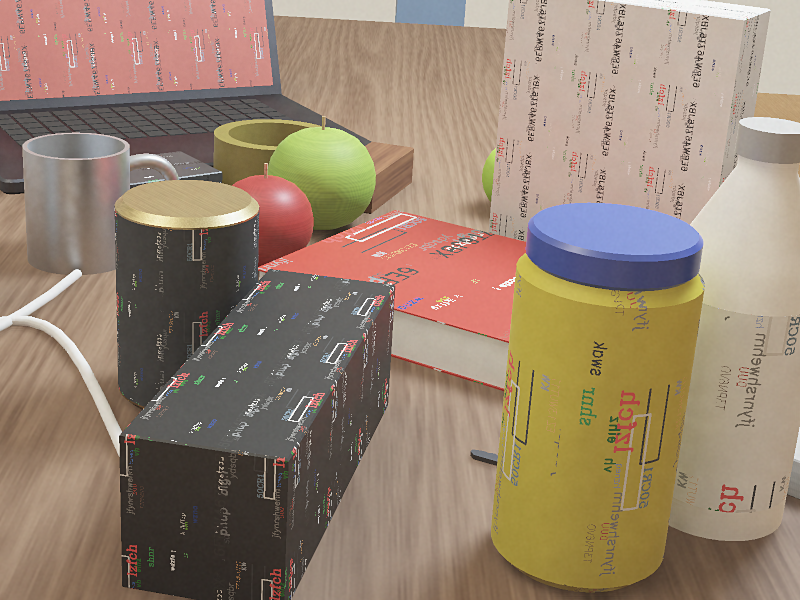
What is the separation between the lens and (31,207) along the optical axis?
0.869 metres

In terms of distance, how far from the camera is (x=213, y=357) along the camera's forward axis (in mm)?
591

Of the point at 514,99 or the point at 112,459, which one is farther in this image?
the point at 514,99

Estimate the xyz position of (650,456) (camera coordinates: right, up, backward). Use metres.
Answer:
(0.102, -0.064, -0.536)

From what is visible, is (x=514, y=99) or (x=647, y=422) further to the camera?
(x=514, y=99)

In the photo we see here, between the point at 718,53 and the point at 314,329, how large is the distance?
353 millimetres

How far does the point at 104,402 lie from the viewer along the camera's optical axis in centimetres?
68.8

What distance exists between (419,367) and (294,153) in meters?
0.253

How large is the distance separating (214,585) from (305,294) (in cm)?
18.3

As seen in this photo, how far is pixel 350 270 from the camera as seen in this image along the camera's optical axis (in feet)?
2.706

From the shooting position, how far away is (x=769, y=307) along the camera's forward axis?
22.25 inches

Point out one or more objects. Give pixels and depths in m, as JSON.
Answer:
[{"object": "can", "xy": [177, 274], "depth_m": 0.657}, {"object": "mug", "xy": [78, 198], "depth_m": 0.856}]

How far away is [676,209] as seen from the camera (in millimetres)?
869

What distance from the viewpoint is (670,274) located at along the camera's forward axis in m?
0.511

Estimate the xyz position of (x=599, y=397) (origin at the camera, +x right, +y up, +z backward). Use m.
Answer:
(0.079, -0.039, -0.521)

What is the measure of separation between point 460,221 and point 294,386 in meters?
0.485

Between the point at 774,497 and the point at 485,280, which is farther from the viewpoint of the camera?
the point at 485,280

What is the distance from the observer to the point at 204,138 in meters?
1.176
